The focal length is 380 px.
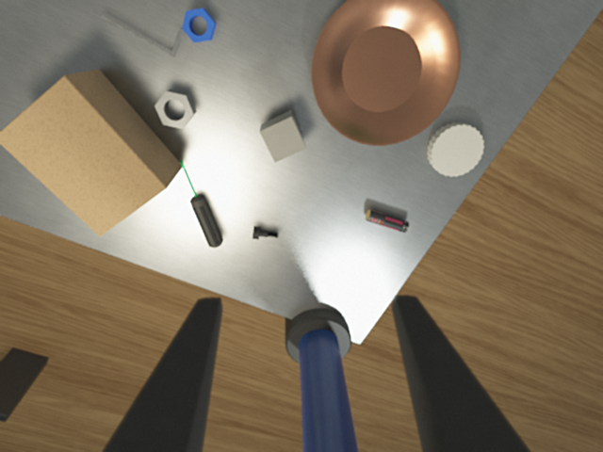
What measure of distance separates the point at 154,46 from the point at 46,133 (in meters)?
0.125

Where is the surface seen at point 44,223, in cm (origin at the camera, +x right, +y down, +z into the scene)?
(-29.2, -0.3, 43.7)

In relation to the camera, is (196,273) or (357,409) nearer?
(196,273)

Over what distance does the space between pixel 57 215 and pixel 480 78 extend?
0.478 metres

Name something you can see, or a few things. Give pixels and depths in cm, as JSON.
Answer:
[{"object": "nut", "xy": [166, 113], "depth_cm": 37.8}, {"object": "plate", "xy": [385, 69], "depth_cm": 37.7}, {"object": "screwdriver", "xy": [204, 216], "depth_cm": 42.2}, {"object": "box", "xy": [90, 150], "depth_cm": 33.7}, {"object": "block", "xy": [282, 137], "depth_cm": 37.2}, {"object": "bolt", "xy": [263, 234], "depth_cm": 44.4}]

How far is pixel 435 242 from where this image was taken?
138.8 cm

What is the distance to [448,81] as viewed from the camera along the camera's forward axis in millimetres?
372

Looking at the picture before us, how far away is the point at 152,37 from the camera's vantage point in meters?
0.359

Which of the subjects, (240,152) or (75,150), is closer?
(75,150)

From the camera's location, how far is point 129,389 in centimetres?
164.2

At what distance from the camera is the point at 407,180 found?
0.435 metres

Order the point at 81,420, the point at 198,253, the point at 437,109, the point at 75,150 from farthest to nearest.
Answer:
the point at 81,420 → the point at 198,253 → the point at 437,109 → the point at 75,150

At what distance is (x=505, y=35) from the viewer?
0.372 meters

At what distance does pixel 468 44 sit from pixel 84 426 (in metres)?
2.075

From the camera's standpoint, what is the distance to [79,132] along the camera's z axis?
1.082ft

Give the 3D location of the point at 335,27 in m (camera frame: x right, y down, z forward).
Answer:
(0.031, -0.180, 0.348)

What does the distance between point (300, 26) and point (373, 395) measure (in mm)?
1702

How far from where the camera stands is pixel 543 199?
1.330 m
